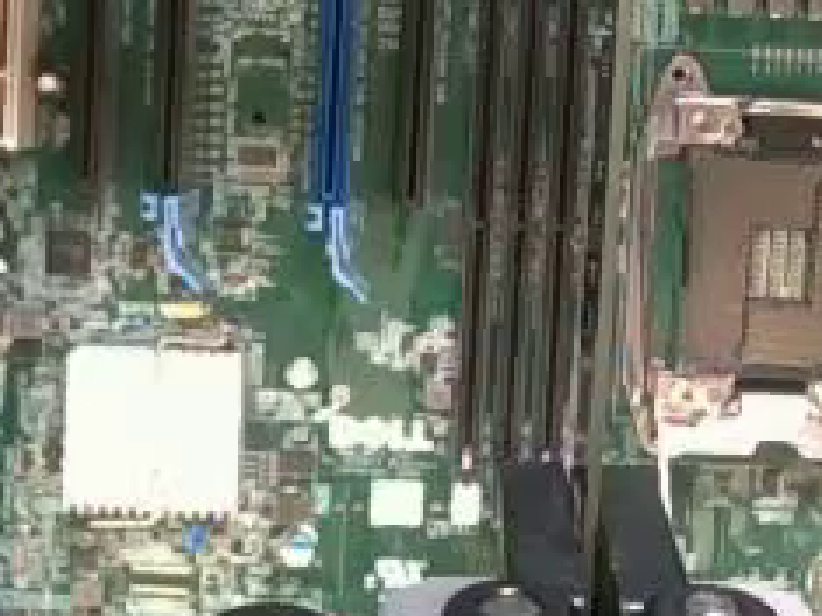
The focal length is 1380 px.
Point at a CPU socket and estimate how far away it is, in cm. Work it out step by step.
Location: (792, 201)
Edge pixels: (769, 441), (789, 99)
Size in pixels = sqrt((789 - 769)^2 + (441 - 99)^2) = 343 px
Real size ≈ 8.7 cm
Depth = focal length * real size / size in pixels = 1380 * 8.7 / 343 = 35.0 cm
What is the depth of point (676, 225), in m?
0.352
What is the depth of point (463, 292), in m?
0.348
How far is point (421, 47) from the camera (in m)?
0.344
